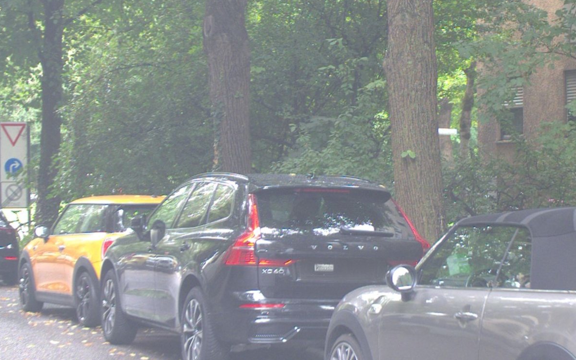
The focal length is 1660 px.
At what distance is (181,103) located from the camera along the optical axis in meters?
28.1

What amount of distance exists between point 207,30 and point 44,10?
729cm

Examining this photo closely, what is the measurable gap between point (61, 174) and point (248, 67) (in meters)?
11.9

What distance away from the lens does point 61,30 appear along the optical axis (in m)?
33.7

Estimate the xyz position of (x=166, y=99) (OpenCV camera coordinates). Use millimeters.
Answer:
(-2030, -1331, 27584)

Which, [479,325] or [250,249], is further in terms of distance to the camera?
[250,249]

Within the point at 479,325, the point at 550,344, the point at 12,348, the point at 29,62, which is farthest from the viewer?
the point at 29,62

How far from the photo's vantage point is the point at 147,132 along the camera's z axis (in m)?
28.6

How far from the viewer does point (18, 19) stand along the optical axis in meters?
33.0

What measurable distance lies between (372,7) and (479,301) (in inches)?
747

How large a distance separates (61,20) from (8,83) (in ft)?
5.85

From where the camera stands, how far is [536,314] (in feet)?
27.8

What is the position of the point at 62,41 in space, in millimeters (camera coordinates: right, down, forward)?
(-4571, -2782, 33440)

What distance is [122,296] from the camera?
16.0 m

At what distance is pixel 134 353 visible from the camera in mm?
15017

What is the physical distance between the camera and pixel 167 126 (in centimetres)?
2864

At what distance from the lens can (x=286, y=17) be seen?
3066 centimetres

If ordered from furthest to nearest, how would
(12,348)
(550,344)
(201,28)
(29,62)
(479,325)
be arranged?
(29,62)
(201,28)
(12,348)
(479,325)
(550,344)

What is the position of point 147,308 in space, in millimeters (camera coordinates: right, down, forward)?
(-1295, 1176, 15179)

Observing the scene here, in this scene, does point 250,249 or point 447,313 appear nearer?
point 447,313

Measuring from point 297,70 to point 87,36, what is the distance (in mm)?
6402

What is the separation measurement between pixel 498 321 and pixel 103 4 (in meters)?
24.9

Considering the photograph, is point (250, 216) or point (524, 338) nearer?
point (524, 338)
